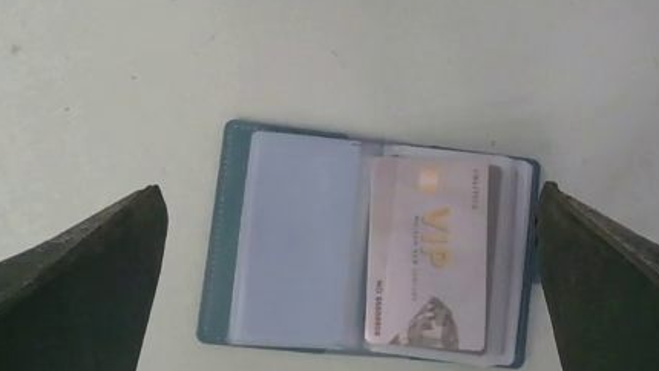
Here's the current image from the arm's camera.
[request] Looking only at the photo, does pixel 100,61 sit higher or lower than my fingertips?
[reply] higher
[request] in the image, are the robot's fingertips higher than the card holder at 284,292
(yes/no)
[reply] yes
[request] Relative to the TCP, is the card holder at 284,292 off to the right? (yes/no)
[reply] no
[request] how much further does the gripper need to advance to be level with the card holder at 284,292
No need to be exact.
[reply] ~2 in
